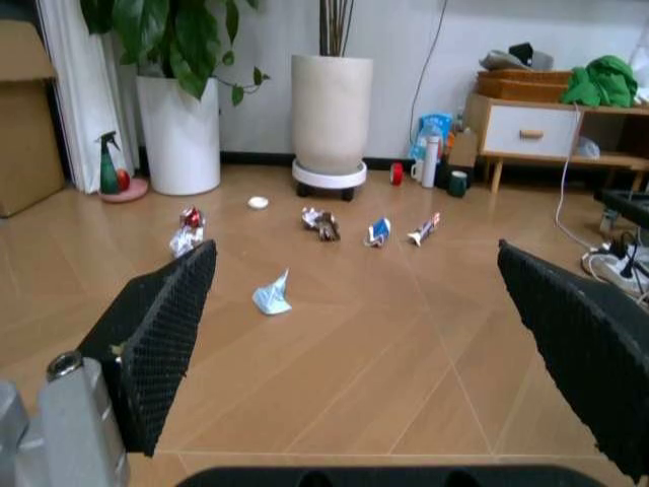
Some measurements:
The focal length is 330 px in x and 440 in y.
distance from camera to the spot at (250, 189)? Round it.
1.8 m
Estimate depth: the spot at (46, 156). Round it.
1.5 m
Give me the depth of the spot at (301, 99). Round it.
1.6 m
